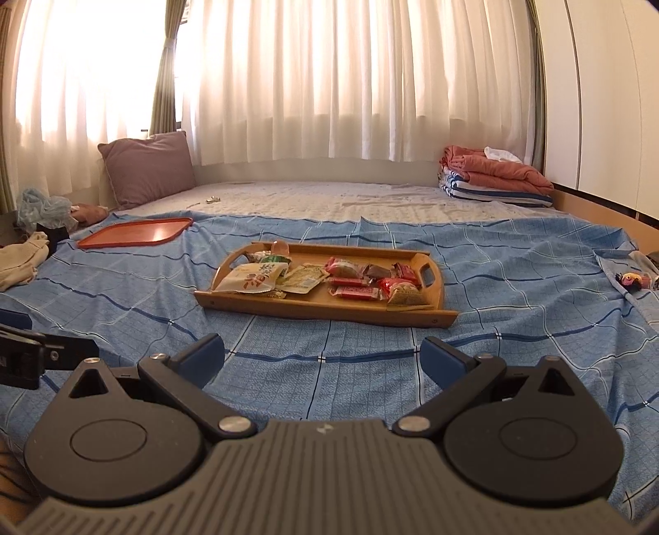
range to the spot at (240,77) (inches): 61.4
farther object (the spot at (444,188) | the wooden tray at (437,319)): spot at (444,188)
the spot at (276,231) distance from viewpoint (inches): 30.1
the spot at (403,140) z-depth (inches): 61.9
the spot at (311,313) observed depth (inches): 16.0
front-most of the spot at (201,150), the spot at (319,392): spot at (319,392)
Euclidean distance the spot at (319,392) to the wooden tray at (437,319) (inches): 7.4
